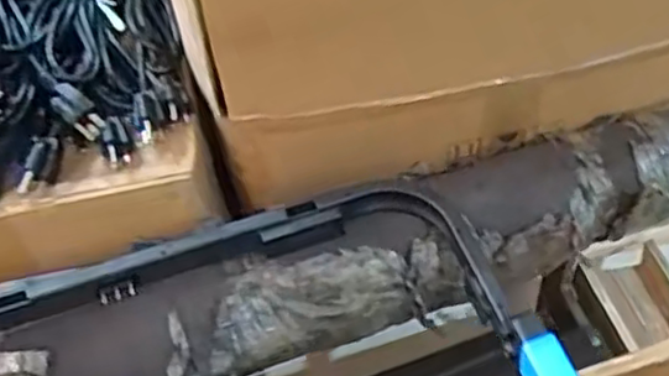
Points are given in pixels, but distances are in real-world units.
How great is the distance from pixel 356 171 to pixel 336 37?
0.548 feet

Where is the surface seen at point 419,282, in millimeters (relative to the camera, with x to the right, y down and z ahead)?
(78, 85, 708)

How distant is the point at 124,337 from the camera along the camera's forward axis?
69.4 centimetres

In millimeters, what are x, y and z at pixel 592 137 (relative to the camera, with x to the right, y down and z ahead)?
(264, -51, 776)

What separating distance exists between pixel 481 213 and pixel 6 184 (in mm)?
409

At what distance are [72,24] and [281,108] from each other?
0.23m

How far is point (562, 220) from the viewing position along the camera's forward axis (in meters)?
0.72

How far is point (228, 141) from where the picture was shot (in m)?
0.75

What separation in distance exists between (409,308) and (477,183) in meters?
0.13

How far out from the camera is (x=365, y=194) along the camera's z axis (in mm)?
703

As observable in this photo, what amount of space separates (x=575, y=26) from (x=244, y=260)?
355 millimetres

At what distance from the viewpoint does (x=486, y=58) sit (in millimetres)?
681

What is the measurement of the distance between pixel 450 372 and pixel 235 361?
0.908ft

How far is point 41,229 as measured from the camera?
0.71 m

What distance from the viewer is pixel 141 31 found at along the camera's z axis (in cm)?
73.9

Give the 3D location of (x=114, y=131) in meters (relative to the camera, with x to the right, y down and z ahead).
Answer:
(-0.180, -0.048, 0.709)

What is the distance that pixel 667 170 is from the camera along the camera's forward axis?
74.9 centimetres

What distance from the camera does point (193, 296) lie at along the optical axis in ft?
2.33
